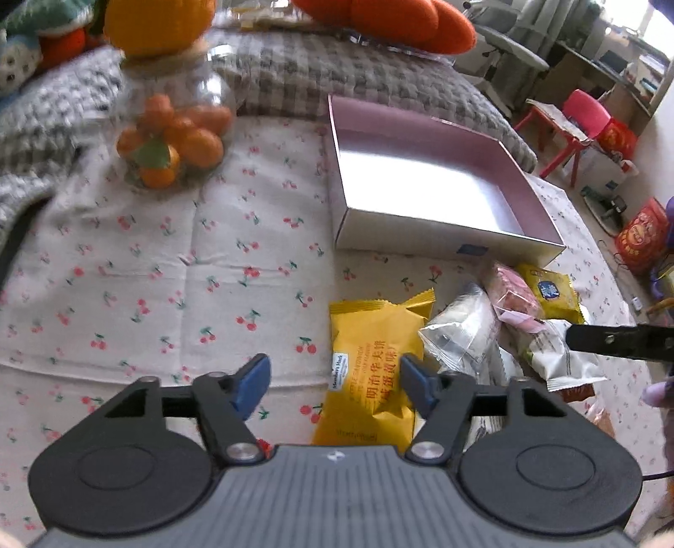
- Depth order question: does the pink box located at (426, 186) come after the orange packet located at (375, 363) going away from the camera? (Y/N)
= Y
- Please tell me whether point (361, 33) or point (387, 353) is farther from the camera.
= point (361, 33)
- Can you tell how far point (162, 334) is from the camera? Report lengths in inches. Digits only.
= 7.4
